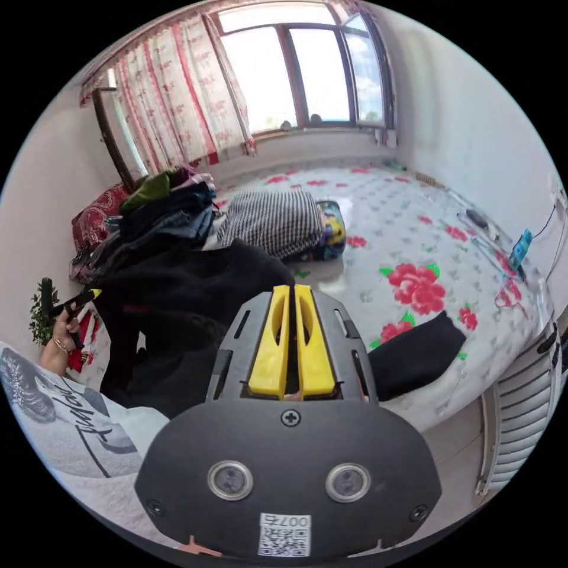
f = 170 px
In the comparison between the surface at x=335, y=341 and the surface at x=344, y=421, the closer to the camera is the surface at x=344, y=421.
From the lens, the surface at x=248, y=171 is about 140 centimetres away.
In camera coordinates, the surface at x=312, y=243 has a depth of 45 centimetres.
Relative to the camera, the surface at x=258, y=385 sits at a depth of 6 centimetres.
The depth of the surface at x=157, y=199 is 40 centimetres.
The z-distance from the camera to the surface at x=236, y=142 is 116 centimetres.
